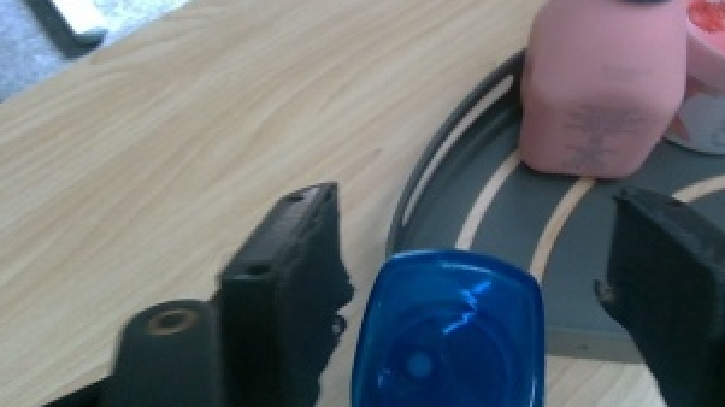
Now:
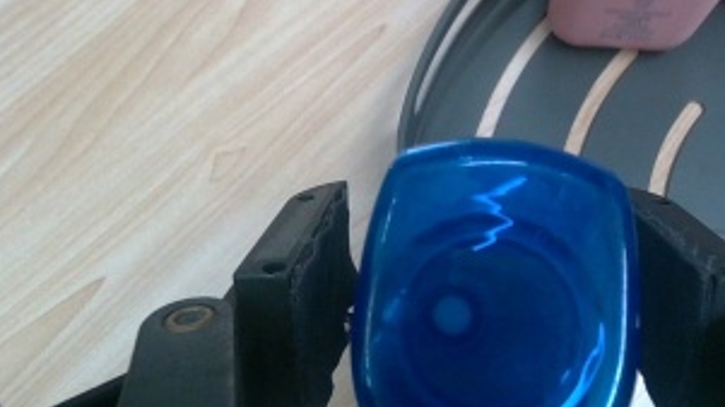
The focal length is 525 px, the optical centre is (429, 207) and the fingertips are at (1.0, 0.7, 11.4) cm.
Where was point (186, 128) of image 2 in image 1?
[200, 230]
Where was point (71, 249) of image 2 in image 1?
[80, 335]
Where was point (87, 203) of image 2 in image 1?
[102, 293]
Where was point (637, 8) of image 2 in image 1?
[590, 146]
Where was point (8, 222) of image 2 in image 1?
[25, 308]
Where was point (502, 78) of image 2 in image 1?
[480, 197]
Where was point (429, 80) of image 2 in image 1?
[416, 198]
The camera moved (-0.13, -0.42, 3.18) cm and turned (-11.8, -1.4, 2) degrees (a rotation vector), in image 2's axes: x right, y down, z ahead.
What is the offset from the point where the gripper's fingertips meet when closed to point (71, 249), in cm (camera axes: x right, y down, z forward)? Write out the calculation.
Same point in image 1: (80, 335)
Lens distortion: small
Without the rotation = (80, 335) rotated by (11.8, 1.4, -2) degrees = (111, 235)
Shift in x = 111 - 71 = 40 px
Pixels from centre = 111 - 429 = -318 px
Depth = (focal length * move right - pixels from centre * move ahead) / shift = (525 * (-0.13) - (-318) * 3.18) / 40 = (-68.25 - (-1011.24)) / 40 = 942.99 / 40 = 23.6 cm
Right of the camera ≈ -16.3 cm
Down from the camera ≈ 1.9 cm
Offset = (right, down, depth) - fingertips = (-16.3, 1.9, 23.6) - (1.0, 0.7, 11.4) = (-17.3, 1.2, 12.2) cm
Would closing now pinch that exact spot? no
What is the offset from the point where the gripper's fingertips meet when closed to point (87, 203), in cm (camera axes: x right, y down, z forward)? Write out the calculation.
Same point in image 1: (102, 293)
Lens distortion: small
Without the rotation = (102, 293) rotated by (11.8, 1.4, -2) degrees = (125, 194)
Shift in x = 125 - 87 = 38 px
Pixels from centre = 125 - 429 = -304 px
Depth = (focal length * move right - pixels from centre * move ahead) / shift = (525 * (-0.13) - (-304) * 3.18) / 38 = (-68.25 - (-966.72)) / 38 = 898.47 / 38 = 23.6 cm
Right of the camera ≈ -15.5 cm
Down from the camera ≈ -0.2 cm
Offset = (right, down, depth) - fingertips = (-15.5, -0.2, 23.6) - (1.0, 0.7, 11.4) = (-16.5, -0.9, 12.2) cm
Would closing now pinch that exact spot? no
